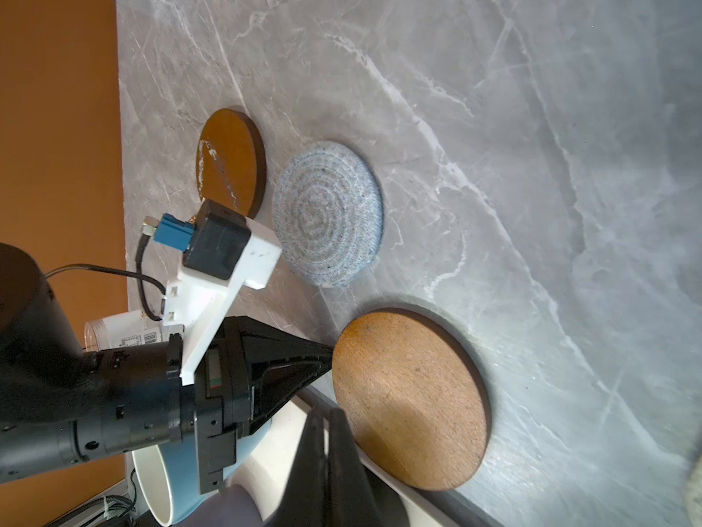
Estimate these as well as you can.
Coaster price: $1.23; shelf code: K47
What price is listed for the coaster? $1.23
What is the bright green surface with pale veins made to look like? The veined surface is grey, not green, and it looks like marble.
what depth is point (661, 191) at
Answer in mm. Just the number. 127
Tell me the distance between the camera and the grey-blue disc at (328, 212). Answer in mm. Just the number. 219
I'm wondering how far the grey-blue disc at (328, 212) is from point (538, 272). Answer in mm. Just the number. 134
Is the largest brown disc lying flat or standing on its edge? It is lying flat on the surface.
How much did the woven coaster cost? Can't tell from the photo.
